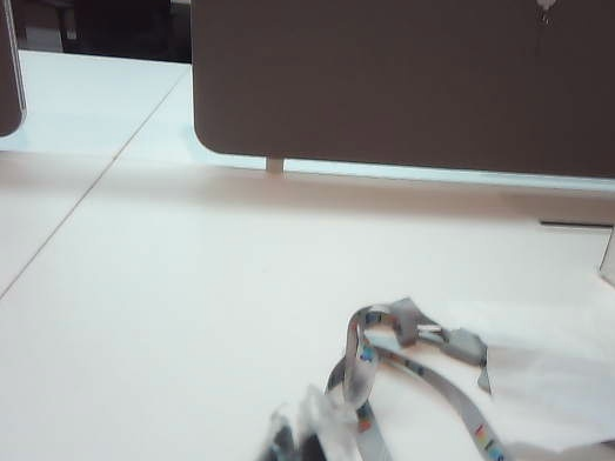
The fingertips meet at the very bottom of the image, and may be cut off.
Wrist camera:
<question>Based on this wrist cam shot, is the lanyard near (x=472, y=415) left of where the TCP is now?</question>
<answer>No.</answer>
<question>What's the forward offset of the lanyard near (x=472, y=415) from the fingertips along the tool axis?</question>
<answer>About 0.168 m, forward only.</answer>
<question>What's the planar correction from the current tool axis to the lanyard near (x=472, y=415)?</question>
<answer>Go 0.083 m to the right and 0.174 m down.</answer>
